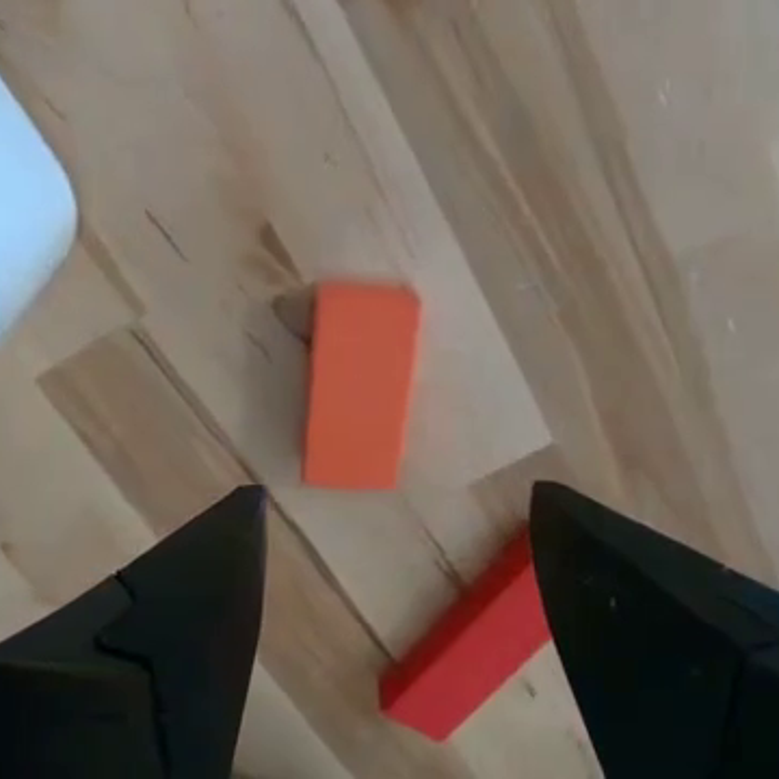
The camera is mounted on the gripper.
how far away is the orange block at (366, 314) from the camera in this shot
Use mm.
about 196 millimeters
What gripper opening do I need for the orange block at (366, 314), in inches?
about 1.1 inches
